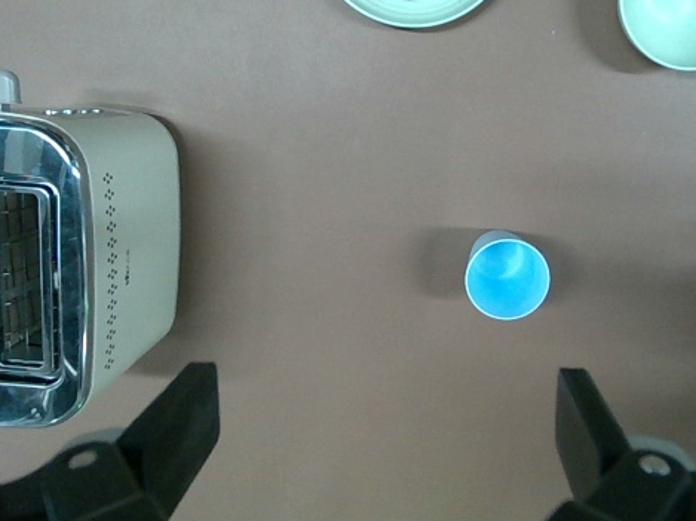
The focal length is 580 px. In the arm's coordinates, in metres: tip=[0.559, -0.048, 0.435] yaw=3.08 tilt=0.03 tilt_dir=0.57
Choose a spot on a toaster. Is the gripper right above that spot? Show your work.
Toaster: at (69, 190)
Going straight down, the gripper lands at: (424, 197)
Gap right in the picture ~ -0.265 m
Gap up in the picture ~ 0.033 m
Picture right, in the arm's axes = (cos(yaw), sin(yaw)) = (cos(3.08), sin(3.08)) = (-0.998, 0.062)
Picture up, in the arm's axes = (-sin(yaw), cos(yaw)) = (-0.062, -0.998)
Move = gap right * picture right + gap up * picture up = -0.265 * (-0.998, 0.062) + 0.033 * (-0.062, -0.998) = (0.262, -0.049) m
Target = tip + move = (0.559, -0.048) + (0.262, -0.049) = (0.821, -0.097) m
Distance to move = sqrt(0.262**2 + (-0.049)**2) = 0.267 m
Lined up (within 0.02 m)? 0.267 >= 0.02, so no
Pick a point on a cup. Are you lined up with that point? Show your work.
Cup: at (506, 272)
Going straight down, the gripper lands at: (424, 197)
Gap right in the picture ~ 0.083 m
Gap up in the picture ~ -0.078 m
Picture right, in the arm's axes = (cos(yaw), sin(yaw)) = (cos(3.08), sin(3.08)) = (-0.998, 0.062)
Picture up, in the arm's axes = (-sin(yaw), cos(yaw)) = (-0.062, -0.998)
Move = gap right * picture right + gap up * picture up = 0.083 * (-0.998, 0.062) + (-0.078) * (-0.062, -0.998) = (-0.078, 0.083) m
Target = tip + move = (0.559, -0.048) + (-0.078, 0.083) = (0.481, 0.035) m
Distance to move = sqrt((-0.078)**2 + 0.083**2) = 0.114 m
Lined up (within 0.02 m)? 0.114 >= 0.02, so no
